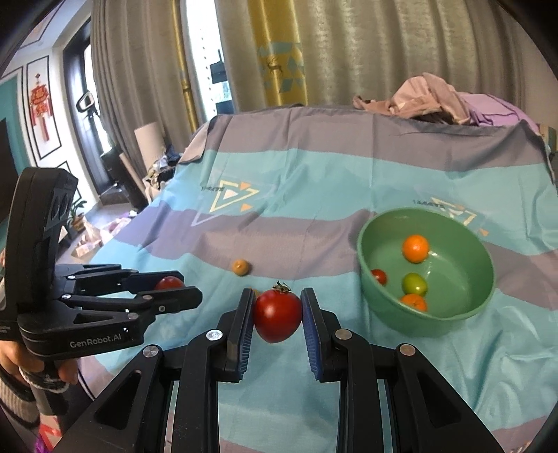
For the orange fruit at column 415, row 247 to get to the small red tomato at column 278, row 308, it must be dragged across the image to the left.
If the robot picked up the green fruit at column 413, row 283, it would carry it to the small red tomato at column 278, row 308 by moving it to the left in the frame.
toward the green fruit at column 413, row 283, the camera-relative depth direction for the small red tomato at column 278, row 308: farther
For the green bowl at column 458, row 269 to get to the small red tomato at column 278, row 308, it must be dragged across the image to the left.
toward the small red tomato at column 278, row 308, the camera-relative depth direction for the green bowl at column 458, row 269: closer
